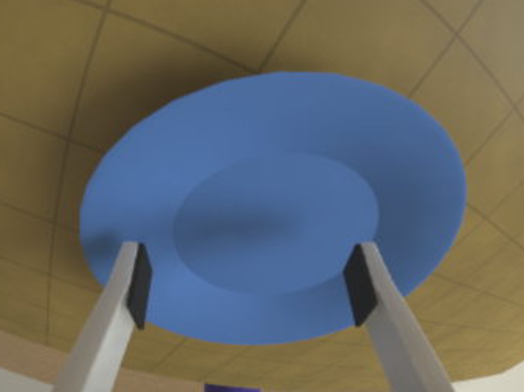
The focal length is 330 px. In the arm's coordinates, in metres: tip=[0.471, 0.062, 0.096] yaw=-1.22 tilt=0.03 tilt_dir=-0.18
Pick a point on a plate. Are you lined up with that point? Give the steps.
Plate: at (273, 202)
Going straight down, the gripper lands at: (248, 223)
Gap right in the picture ≈ 0.010 m
Gap up in the picture ≈ 0.012 m
Picture right, in the arm's axes = (cos(yaw), sin(yaw)) = (cos(-1.22), sin(-1.22)) = (0.344, -0.939)
Picture up, in the arm's axes = (-sin(yaw), cos(yaw)) = (0.939, 0.344)
Move = gap right * picture right + gap up * picture up = 0.010 * (0.344, -0.939) + 0.012 * (0.939, 0.344) = (0.015, -0.005) m
Goal = tip + move = (0.471, 0.062) + (0.015, -0.005) = (0.486, 0.057) m
Distance to move = sqrt(0.015^2 + (-0.005)^2) = 0.016 m
Lined up (within 0.02 m)? 0.016 < 0.02, so yes
